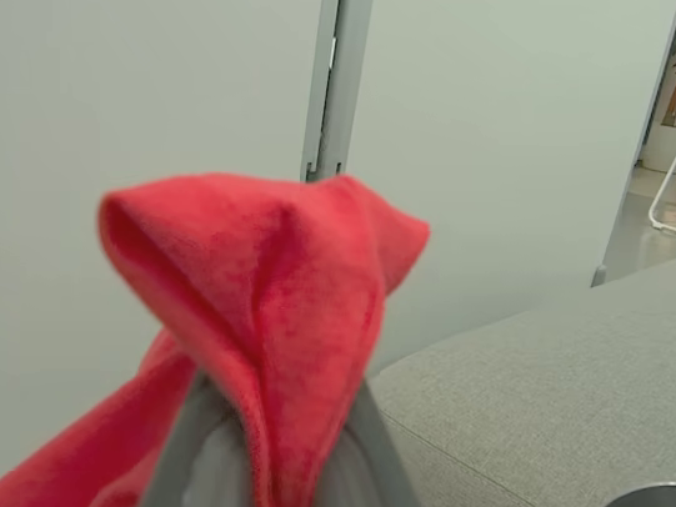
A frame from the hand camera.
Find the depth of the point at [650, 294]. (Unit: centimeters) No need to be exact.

Close to 92 cm.

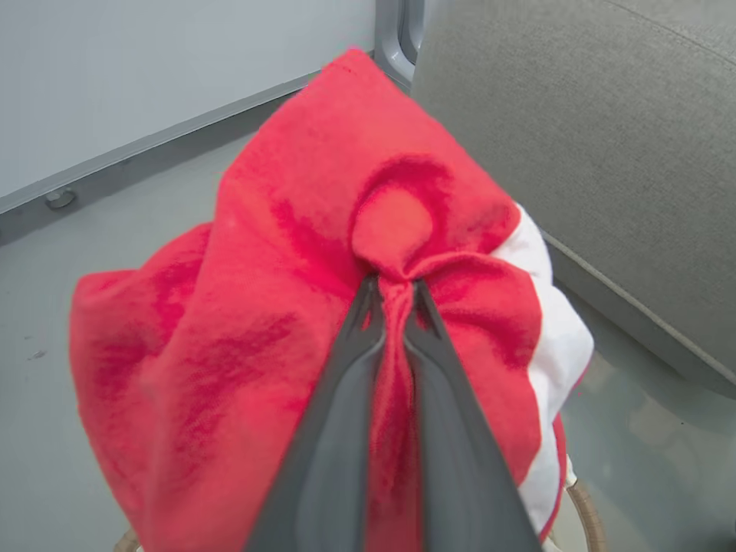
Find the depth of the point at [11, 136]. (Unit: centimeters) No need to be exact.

Close to 40 cm.

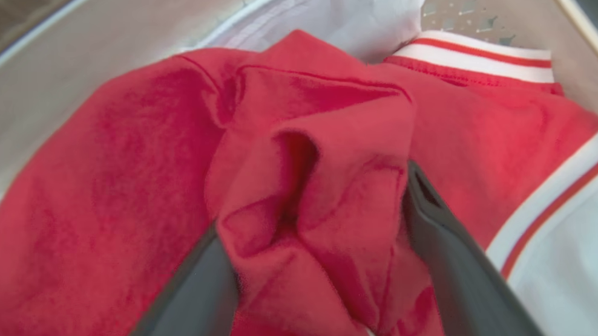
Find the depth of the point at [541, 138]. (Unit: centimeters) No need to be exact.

Close to 10 cm.

